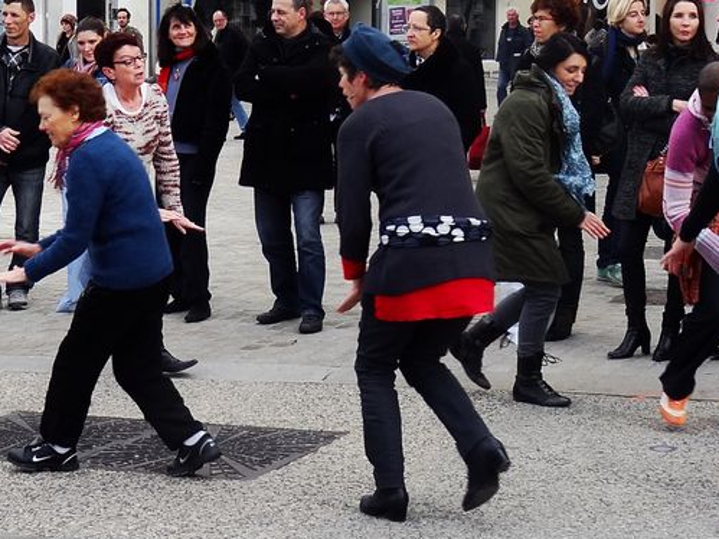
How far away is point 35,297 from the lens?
36.9 feet

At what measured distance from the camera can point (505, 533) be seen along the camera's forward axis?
236 inches

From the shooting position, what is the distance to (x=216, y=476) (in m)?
6.83

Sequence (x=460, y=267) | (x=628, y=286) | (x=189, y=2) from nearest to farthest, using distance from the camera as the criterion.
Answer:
1. (x=460, y=267)
2. (x=628, y=286)
3. (x=189, y=2)

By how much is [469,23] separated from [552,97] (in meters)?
35.6

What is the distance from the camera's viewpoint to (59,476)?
684 centimetres

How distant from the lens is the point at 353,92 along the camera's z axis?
619cm

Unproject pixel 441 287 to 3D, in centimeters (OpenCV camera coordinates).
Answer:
(27, 6, 594)

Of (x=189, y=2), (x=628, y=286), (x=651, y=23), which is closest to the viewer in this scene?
(x=628, y=286)

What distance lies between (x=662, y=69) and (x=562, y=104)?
136 cm

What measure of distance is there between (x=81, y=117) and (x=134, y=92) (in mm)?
2771

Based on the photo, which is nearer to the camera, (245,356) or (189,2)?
(245,356)

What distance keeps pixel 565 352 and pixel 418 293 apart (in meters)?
3.32

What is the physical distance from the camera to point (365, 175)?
602cm

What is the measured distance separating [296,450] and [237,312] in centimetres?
343

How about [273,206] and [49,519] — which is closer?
[49,519]

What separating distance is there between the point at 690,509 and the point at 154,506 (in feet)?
6.16

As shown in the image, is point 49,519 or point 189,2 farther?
point 189,2

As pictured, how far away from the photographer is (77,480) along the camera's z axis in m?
6.78

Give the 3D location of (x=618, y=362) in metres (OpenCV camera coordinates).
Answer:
(1.27, 0.45, 8.86)

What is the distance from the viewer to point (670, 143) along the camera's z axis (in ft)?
23.4

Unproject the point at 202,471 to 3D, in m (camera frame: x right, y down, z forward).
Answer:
(-0.60, 0.78, 6.88)

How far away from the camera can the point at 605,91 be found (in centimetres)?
1068
